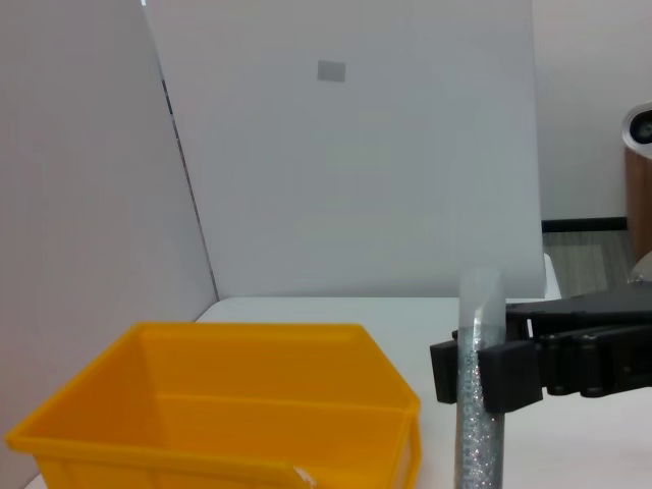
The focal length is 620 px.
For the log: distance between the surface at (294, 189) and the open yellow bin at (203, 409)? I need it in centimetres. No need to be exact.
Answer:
Roughly 31 cm.
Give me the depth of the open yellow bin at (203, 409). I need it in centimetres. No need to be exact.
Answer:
About 47 cm.
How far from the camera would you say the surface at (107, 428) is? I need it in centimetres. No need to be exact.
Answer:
I'd say 43 cm.
